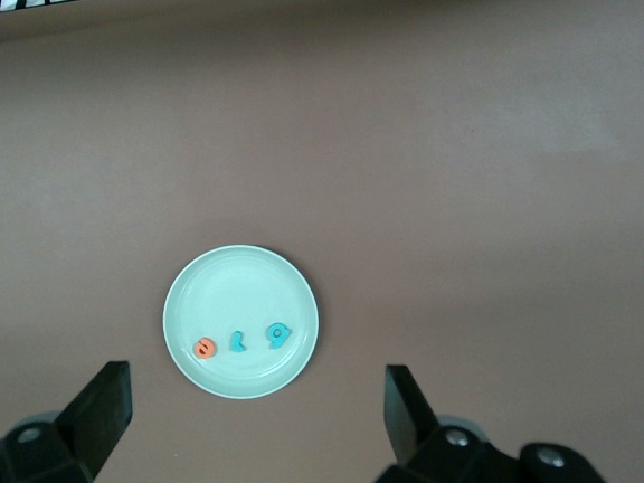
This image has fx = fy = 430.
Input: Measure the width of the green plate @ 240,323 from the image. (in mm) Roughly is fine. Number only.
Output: 197
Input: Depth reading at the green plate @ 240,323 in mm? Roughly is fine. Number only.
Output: 572
